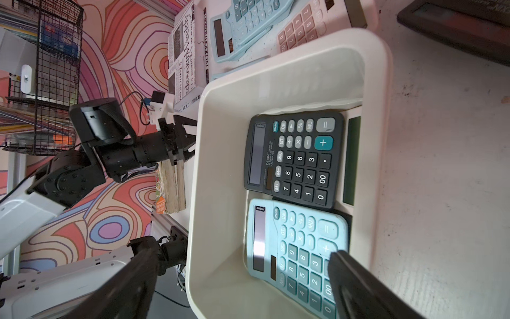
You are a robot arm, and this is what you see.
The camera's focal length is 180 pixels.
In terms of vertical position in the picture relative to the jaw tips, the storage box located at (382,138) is further up.
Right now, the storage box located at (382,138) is 10.4 cm from the gripper tips.
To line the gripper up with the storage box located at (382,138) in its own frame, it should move 8.2 cm right and 5.0 cm up.
